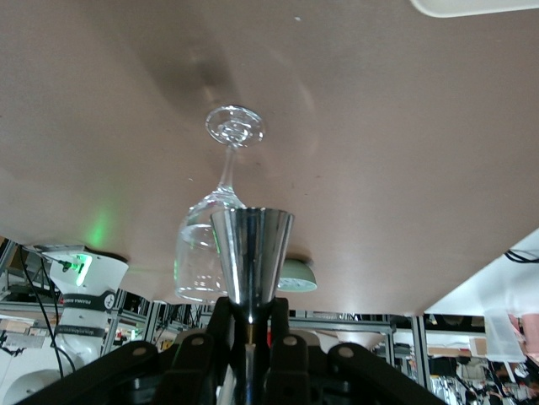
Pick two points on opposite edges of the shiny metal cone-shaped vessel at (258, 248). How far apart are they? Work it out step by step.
True span ≈ 4.3 cm
Edge pixels: (250, 208), (270, 301)
Apparent span = √((270 - 250)² + (301 - 208)²) = 95 px
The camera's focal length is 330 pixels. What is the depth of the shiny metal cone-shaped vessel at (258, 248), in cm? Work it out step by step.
Depth = focal length × true span / apparent span = 330 × 4.3 / 95 = 14.9 cm
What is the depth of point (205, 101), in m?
0.35
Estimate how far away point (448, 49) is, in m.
0.27
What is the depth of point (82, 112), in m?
0.38
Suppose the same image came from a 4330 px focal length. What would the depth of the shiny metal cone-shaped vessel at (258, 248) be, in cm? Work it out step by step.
Depth = focal length × true span / apparent span = 4330 × 4.3 / 95 = 196.0 cm
